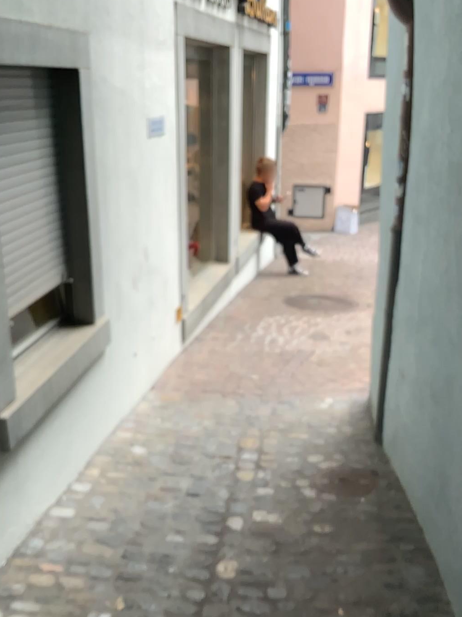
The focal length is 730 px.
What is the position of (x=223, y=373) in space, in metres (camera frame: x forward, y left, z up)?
(4.90, 0.05, -0.44)

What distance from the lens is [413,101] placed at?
302cm

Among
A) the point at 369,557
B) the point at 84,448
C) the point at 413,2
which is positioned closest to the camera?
the point at 369,557

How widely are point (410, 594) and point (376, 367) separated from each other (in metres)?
1.41

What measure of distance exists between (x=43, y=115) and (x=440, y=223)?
1.71m

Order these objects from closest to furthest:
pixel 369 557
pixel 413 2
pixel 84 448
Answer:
pixel 369 557
pixel 413 2
pixel 84 448

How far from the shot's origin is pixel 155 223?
187 inches

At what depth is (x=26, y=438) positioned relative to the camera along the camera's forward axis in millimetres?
2843

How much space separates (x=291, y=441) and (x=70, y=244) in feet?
5.01

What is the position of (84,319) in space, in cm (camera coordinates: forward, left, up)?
(354, 72, -5)

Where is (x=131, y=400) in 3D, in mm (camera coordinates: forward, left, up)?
(4300, 590, -548)

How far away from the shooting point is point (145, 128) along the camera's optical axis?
4.43 metres

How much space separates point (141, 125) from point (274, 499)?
235cm

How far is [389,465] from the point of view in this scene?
342 cm

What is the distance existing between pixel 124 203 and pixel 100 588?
2204mm

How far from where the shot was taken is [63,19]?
305cm

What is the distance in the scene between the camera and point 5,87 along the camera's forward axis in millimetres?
2733

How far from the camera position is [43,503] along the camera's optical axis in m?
3.03

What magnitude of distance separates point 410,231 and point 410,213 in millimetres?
72

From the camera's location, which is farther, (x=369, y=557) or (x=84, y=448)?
(x=84, y=448)

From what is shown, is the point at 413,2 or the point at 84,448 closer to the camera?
the point at 413,2

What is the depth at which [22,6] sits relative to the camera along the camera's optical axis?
8.74 ft
